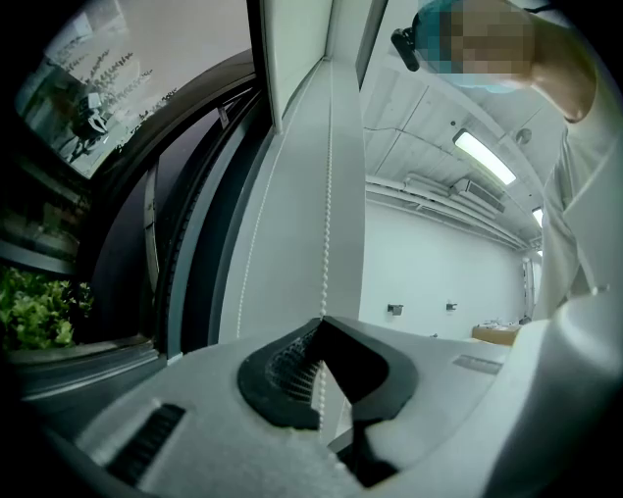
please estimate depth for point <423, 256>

Approximately 180.8 centimeters.

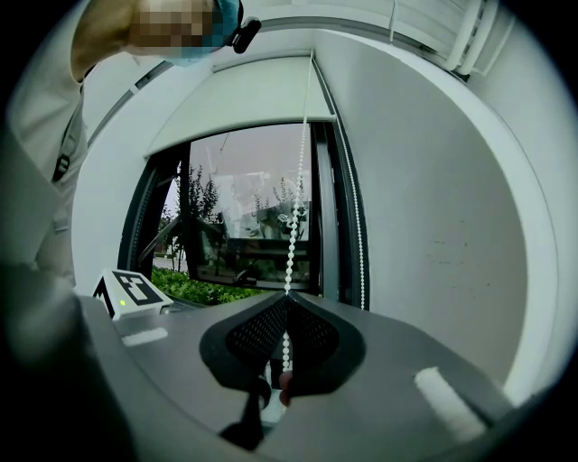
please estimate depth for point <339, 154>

Approximately 29.5 centimeters.

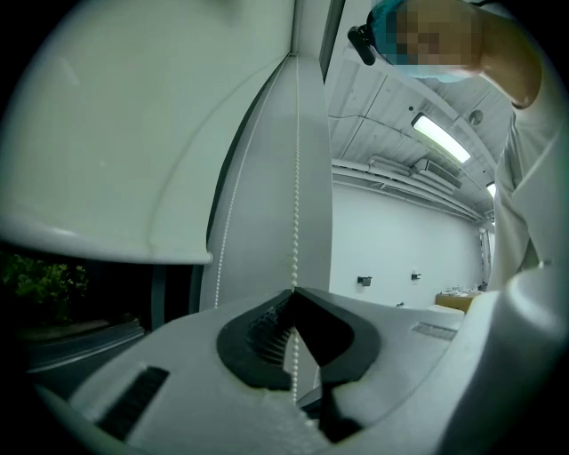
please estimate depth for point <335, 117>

Approximately 123.3 centimeters.

